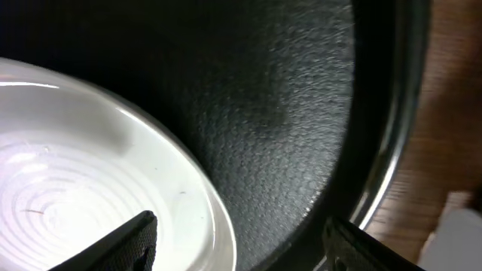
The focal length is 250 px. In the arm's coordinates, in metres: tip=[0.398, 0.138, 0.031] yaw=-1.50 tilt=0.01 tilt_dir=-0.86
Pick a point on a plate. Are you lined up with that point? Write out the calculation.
Plate: pixel (75, 165)
Where the gripper would land: (238, 173)
Offset right in the picture: about -0.080 m
Offset up in the picture: about 0.008 m
Picture right, in the arm's axes = (cos(yaw), sin(yaw)) = (cos(-1.50), sin(-1.50)) = (0.071, -0.997)
Picture up, in the arm's axes = (-sin(yaw), cos(yaw)) = (0.997, 0.071)
Move = offset right * picture right + offset up * picture up = -0.080 * (0.071, -0.997) + 0.008 * (0.997, 0.071) = (0.002, 0.080) m
Goal = tip + move = (0.398, 0.138) + (0.002, 0.080) = (0.400, 0.218) m
Length of the move = sqrt(0.002^2 + 0.080^2) = 0.080 m
Lined up (within 0.02 m)? 0.080 >= 0.02, so no
